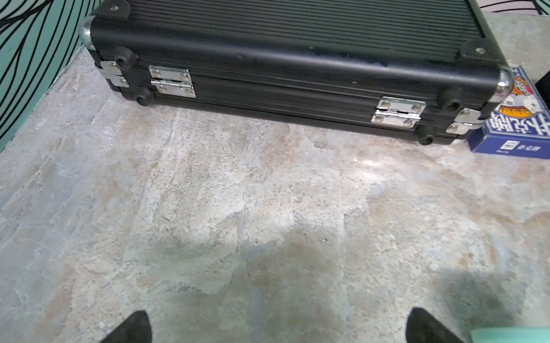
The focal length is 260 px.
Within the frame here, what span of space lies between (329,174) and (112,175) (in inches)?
6.34

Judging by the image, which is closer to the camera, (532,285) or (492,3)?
(532,285)

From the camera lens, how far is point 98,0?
1.186 feet

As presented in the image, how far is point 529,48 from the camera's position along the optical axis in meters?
0.279

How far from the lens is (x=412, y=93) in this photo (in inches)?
6.66

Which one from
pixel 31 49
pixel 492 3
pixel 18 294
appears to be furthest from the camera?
pixel 492 3

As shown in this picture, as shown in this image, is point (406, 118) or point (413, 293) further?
point (406, 118)

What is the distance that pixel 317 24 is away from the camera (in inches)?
7.35

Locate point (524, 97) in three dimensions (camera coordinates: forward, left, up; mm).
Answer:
(210, -207, 58)

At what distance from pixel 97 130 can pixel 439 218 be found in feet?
0.887

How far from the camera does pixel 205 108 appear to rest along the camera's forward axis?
8.46 inches

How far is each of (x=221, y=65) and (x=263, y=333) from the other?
15.9cm

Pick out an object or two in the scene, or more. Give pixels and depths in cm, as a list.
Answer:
- black case [292, 31]: 18.2 cm

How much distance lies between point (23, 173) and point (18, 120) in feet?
0.411

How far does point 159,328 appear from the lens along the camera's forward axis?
14.1 centimetres

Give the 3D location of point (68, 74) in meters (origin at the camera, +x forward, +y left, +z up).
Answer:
(0.247, 0.197, 0.087)

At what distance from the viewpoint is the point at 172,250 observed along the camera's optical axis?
0.163 metres

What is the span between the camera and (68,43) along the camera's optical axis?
32.1 centimetres
